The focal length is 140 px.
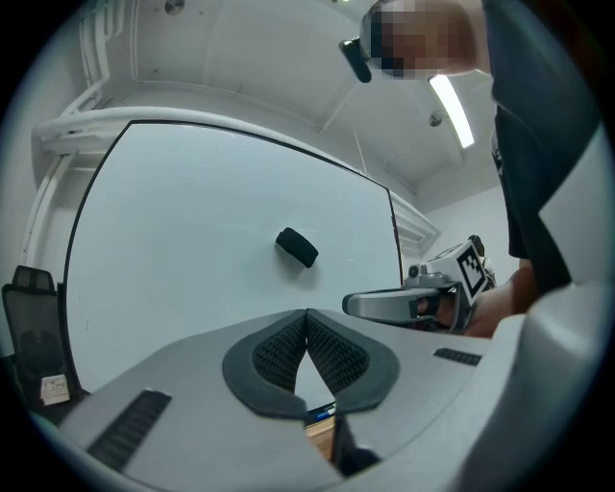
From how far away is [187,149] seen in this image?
1.019 feet

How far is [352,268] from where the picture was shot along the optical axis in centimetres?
47.5

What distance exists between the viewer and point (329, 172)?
0.54 meters

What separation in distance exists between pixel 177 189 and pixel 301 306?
44.7 centimetres

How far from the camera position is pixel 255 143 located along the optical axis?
1.365 ft

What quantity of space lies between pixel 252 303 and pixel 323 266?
221 millimetres

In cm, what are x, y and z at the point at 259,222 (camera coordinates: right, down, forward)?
(-12.4, -5.5, 36.7)

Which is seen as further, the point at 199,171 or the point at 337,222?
the point at 337,222

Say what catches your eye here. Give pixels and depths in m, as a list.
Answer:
- eraser [298, 248]: 0.355 m

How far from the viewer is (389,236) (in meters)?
0.62

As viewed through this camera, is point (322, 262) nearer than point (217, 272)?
No

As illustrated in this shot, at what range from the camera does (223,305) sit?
0.28 meters

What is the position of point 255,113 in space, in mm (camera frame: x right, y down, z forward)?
(-593, -1482, 1272)

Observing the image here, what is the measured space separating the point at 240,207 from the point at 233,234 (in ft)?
0.26

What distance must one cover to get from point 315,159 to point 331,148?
1.59m

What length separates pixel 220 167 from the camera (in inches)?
13.73

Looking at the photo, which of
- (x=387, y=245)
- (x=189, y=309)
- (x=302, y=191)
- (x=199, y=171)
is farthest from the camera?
(x=387, y=245)

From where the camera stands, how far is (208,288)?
0.909 ft
